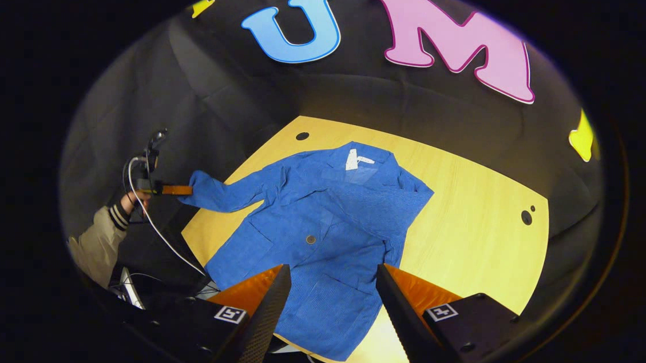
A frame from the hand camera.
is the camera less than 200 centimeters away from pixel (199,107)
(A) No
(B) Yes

B

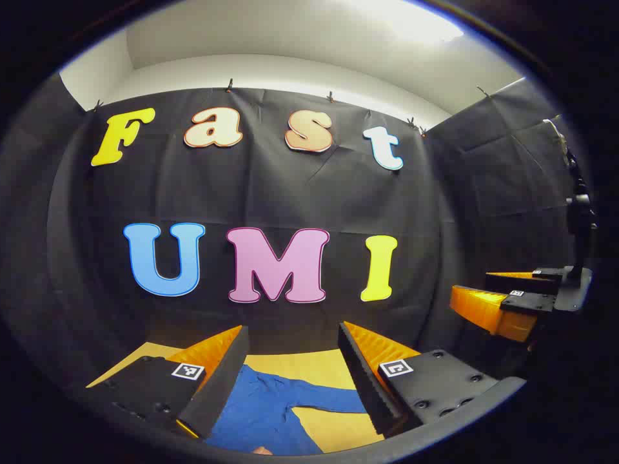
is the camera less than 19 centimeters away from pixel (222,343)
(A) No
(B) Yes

B

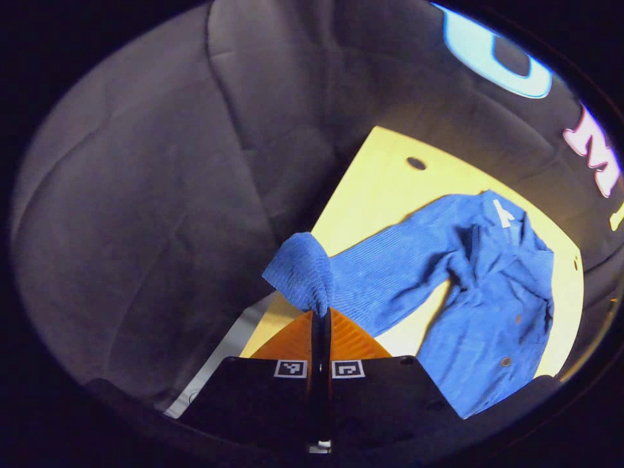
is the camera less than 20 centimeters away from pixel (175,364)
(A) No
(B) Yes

A

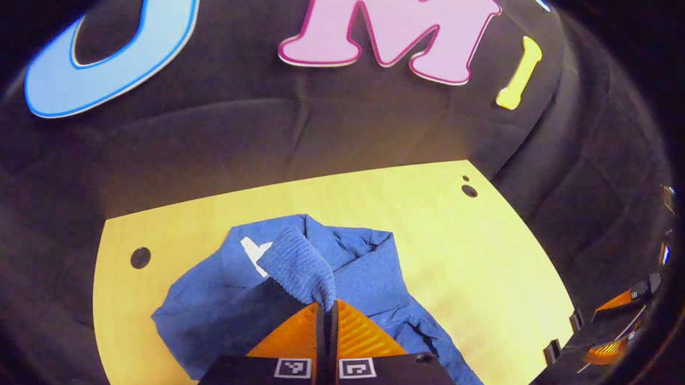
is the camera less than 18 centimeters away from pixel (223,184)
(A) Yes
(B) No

B

